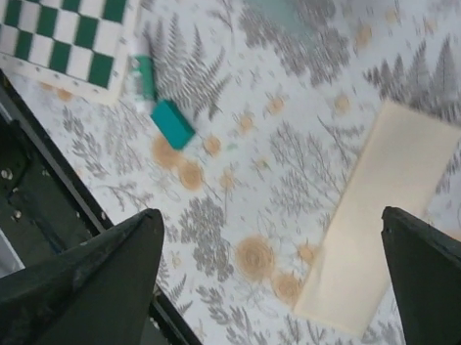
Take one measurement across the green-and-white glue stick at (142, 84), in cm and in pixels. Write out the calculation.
Actual size ≈ 8.5 cm
Edges: (137, 35), (145, 113)
Apparent size = √((145 - 137)² + (113 - 35)²) = 78 px
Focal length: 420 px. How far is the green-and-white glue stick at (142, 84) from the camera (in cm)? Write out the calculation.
Distance from the camera = focal length · actual size / apparent size = 420 · 8.5 / 78 = 45.8 cm
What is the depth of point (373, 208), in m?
0.347
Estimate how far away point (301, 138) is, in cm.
37.5
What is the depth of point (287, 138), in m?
0.381
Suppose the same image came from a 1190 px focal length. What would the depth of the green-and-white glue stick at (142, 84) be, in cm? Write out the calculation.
Distance from the camera = focal length · actual size / apparent size = 1190 · 8.5 / 78 = 129.7 cm
